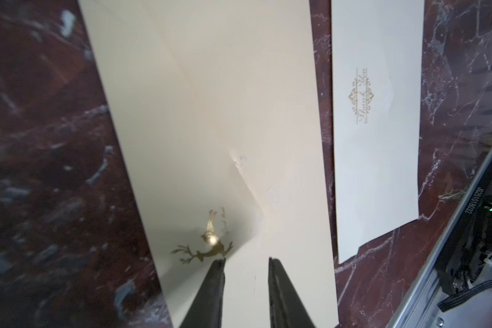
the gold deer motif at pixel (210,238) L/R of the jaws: Left
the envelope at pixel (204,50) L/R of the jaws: Left
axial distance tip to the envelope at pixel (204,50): 0.041m
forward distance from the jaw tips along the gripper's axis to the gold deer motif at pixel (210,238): 0.013m
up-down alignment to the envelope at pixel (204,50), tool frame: Up by 0.084m
